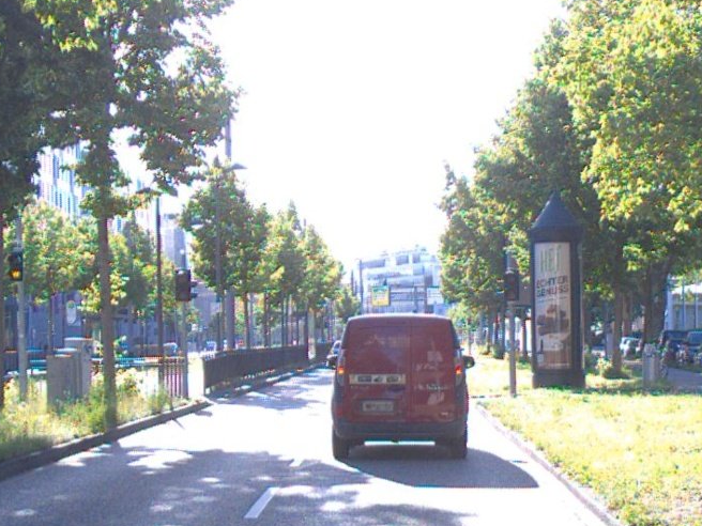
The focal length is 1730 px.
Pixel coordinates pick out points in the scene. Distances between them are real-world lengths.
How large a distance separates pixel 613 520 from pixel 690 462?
3.59 meters

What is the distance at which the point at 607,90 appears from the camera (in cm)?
3360

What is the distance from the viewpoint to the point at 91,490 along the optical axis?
1752 cm

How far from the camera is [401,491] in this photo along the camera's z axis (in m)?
16.8

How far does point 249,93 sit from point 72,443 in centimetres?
1272

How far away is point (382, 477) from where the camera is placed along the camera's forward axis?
18752 mm

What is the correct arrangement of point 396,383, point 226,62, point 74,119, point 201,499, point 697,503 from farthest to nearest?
point 226,62 > point 74,119 > point 396,383 > point 201,499 > point 697,503

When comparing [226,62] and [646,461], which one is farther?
[226,62]

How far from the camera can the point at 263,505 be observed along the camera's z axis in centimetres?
1565

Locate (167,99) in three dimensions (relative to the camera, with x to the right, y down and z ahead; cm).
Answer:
(-350, -298, 3348)

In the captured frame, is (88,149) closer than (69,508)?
No

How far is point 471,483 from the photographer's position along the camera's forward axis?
1788cm

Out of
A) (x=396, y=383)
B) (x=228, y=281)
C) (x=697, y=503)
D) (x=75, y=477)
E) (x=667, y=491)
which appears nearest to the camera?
(x=697, y=503)

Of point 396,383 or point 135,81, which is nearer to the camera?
point 396,383

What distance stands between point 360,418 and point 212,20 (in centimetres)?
1560

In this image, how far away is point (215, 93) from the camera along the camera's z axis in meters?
35.4

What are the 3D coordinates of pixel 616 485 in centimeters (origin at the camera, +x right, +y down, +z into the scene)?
(247, 197, 1586)

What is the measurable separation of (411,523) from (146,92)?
2330 centimetres

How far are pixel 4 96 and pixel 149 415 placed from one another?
25.1 feet

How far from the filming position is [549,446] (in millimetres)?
21945

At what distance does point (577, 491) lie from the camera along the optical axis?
17.0m

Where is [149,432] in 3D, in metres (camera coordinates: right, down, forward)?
(-3.29, 2.65, 28.34)

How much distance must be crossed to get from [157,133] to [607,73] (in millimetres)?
9159
